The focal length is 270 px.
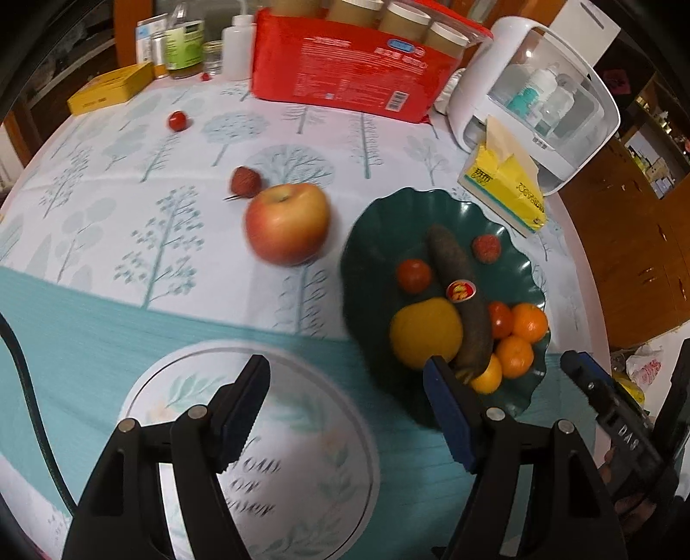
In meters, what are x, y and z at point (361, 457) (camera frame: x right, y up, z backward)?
(0.013, -0.123, -0.170)

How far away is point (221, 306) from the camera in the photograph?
0.614 feet

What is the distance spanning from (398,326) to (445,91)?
0.518m

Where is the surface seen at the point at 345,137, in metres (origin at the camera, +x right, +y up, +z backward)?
(0.002, 0.200, -0.302)

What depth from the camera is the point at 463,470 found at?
0.180m

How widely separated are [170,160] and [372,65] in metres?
0.279

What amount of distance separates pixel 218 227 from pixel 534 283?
34.2cm

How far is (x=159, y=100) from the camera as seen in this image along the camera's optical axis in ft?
0.876

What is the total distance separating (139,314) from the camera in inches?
6.49

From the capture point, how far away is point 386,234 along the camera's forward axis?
23.6 centimetres

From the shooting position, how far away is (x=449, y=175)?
327 mm

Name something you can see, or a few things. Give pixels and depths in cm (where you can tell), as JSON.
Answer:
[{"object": "flat yellow box", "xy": [110, 88]}, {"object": "small red cherry tomato", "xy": [178, 120], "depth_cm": 23.1}, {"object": "rough red lychee", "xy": [245, 182], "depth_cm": 20.8}, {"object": "large red-and-yellow round apple", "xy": [287, 223], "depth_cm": 16.8}, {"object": "printed tablecloth", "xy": [130, 309], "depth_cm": 16.4}]

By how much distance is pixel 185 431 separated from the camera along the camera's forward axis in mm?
61

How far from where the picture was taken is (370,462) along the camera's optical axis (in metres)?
0.169

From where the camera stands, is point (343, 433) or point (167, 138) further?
point (167, 138)

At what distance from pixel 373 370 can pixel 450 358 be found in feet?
0.180

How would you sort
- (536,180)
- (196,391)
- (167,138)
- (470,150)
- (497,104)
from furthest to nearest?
1. (470,150)
2. (536,180)
3. (497,104)
4. (167,138)
5. (196,391)

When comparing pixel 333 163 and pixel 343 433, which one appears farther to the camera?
pixel 333 163
